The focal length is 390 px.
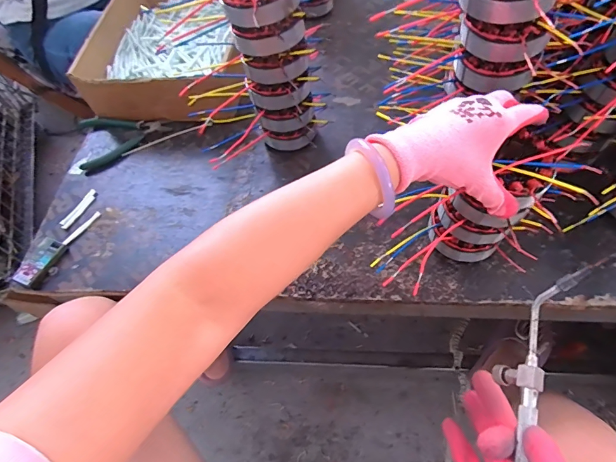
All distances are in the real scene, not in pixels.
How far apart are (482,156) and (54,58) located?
3.577 ft

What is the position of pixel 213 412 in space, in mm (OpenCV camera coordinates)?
(-224, 432, 948)

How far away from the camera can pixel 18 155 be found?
127.3 cm

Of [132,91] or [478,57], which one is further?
[132,91]

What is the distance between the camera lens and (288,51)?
47.6 cm

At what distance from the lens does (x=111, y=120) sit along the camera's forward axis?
668mm

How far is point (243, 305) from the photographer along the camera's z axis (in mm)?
285

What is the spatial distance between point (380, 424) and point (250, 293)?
76.0 cm

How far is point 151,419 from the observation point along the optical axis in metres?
0.240

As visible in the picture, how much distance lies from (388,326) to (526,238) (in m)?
0.568

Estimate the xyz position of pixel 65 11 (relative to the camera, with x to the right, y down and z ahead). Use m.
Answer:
(-0.585, -0.532, 0.976)

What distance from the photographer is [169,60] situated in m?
0.683

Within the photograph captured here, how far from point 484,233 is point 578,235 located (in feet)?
0.536

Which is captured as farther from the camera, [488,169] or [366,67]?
[366,67]

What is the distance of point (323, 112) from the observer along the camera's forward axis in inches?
24.64

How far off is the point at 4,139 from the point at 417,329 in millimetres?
1341

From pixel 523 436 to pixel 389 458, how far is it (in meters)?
0.715

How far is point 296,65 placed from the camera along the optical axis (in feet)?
1.633

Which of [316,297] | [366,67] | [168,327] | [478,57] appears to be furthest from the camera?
[366,67]

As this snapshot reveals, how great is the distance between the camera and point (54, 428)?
7.88 inches

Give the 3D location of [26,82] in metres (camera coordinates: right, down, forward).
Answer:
(-0.871, -0.463, 1.258)

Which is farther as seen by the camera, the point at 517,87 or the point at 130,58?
the point at 130,58

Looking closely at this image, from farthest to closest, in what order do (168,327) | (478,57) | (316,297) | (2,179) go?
(2,179), (316,297), (478,57), (168,327)
